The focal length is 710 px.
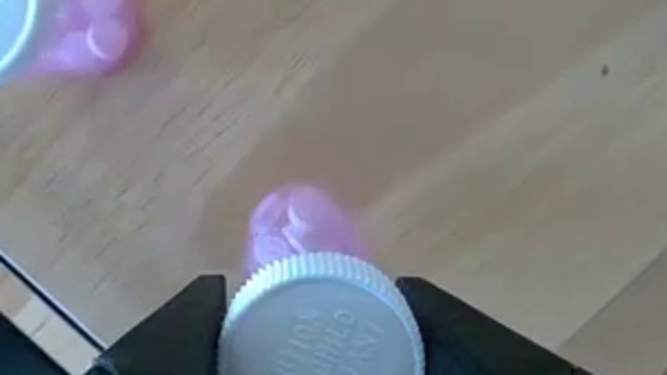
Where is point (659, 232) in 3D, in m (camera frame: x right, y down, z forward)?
(0.069, 0.010, 0.160)

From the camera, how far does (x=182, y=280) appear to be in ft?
0.51

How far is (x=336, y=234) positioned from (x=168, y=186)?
0.126 ft

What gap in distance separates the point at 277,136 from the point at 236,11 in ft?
0.09

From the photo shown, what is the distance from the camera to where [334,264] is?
89 mm

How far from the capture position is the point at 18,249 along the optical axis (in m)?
0.15

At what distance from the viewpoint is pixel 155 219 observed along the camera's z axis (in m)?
0.15

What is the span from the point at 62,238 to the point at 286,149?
0.06 metres

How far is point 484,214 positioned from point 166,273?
7.1 centimetres

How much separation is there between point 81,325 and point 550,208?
0.355 ft

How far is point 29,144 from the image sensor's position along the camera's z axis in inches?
5.95

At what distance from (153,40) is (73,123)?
26 millimetres

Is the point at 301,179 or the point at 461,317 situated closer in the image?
the point at 461,317

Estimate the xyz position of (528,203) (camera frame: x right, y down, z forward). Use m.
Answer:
(0.041, 0.004, 0.157)

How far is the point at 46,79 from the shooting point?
0.489ft

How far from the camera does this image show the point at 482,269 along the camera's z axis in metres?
0.16

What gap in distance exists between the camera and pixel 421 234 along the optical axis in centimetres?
15.8

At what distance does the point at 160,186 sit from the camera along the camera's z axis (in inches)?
6.04

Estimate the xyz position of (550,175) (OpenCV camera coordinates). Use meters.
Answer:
(0.046, -0.003, 0.157)

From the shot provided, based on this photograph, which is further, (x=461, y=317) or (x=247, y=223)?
(x=247, y=223)

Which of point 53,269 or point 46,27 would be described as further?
point 53,269
